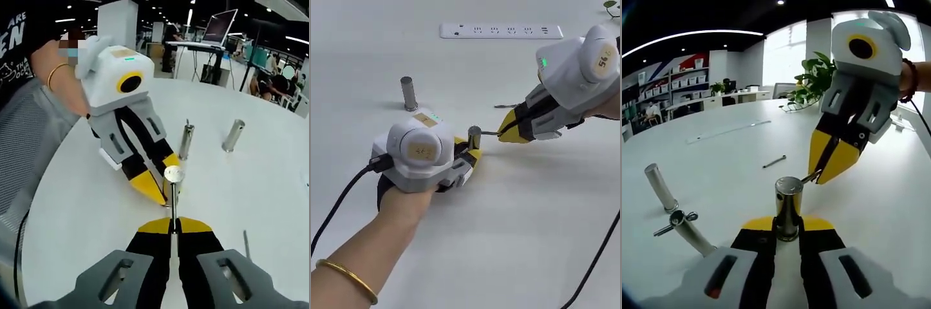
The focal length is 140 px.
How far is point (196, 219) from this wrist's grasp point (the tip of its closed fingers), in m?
0.053

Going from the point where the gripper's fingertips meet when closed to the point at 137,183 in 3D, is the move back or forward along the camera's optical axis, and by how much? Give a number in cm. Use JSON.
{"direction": "forward", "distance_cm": 2.1}

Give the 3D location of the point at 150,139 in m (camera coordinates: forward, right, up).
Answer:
(0.163, -0.004, 0.017)

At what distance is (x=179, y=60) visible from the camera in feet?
5.217

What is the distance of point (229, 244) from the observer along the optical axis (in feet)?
0.423

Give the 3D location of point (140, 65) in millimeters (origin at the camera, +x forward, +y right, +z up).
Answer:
(88, -12, 67)

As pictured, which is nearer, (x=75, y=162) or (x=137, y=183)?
(x=137, y=183)

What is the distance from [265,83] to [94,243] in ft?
8.281

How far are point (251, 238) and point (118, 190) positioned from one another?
20.4 cm

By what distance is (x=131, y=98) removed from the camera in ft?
0.403

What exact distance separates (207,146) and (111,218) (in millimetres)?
202

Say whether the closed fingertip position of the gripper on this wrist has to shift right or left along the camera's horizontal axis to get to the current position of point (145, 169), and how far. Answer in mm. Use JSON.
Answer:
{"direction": "left", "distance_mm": 26}

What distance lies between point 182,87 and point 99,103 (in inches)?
16.66

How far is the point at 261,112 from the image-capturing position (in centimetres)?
37.3

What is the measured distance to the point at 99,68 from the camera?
76 millimetres

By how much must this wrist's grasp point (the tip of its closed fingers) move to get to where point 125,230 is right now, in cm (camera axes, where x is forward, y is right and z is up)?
(2.6, -5.3, -2.8)

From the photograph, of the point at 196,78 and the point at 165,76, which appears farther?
the point at 165,76

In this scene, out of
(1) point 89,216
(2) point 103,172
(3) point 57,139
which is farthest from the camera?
(3) point 57,139

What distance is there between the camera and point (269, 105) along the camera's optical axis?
17.30 inches

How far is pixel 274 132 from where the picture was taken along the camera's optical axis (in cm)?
29.5

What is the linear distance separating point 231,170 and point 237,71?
2025 millimetres

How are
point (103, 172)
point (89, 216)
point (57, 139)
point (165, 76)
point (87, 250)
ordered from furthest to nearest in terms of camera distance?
point (165, 76) → point (57, 139) → point (103, 172) → point (89, 216) → point (87, 250)

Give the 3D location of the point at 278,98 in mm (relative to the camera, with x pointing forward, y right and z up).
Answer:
(1304, 1844, 890)

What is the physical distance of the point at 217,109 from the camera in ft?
1.127

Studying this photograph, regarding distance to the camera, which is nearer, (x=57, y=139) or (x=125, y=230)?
(x=125, y=230)

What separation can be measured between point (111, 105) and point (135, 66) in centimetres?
4.3

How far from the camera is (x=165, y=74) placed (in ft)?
9.282
